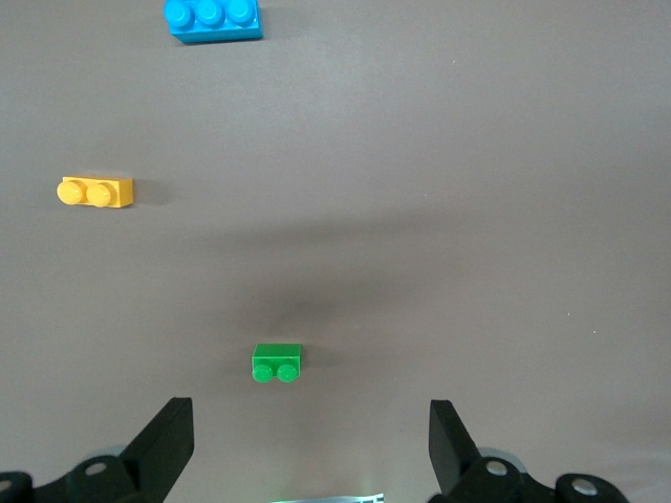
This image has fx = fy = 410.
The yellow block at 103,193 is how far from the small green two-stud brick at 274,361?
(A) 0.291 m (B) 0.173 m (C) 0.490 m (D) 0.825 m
A
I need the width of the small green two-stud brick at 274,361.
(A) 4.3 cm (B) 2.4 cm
A
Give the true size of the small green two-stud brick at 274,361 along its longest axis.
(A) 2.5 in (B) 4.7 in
A
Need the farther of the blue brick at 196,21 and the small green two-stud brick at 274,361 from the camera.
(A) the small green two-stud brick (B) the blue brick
A
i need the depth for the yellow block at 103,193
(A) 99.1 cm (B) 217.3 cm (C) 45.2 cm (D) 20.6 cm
C
